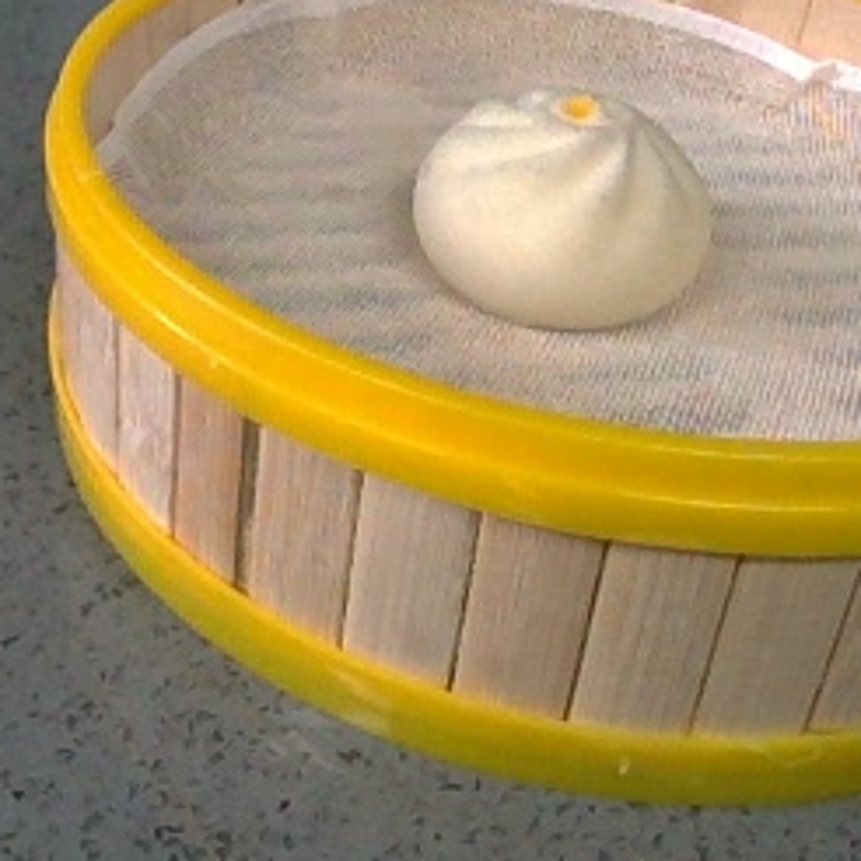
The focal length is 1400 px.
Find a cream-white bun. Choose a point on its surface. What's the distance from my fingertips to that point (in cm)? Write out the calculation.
Where the fingertips would meet: pixel (360, 560), depth ≈ 10.2 cm
Cream-white bun: pixel (561, 211), depth ≈ 25.7 cm
Forward = object depth - fingertip depth = 25.7 - 10.2 = 15.5 cm
Right of the fingertips ≈ 5.1 cm
Down from the fingertips ≈ -3.1 cm
Straight-line distance = √(forward² + right² + down²) = √(15.5² + 5.1² + (-3.1)²) = 16.6 cm
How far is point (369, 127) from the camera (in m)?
0.335
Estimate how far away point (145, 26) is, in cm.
30.4
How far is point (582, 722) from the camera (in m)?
0.204
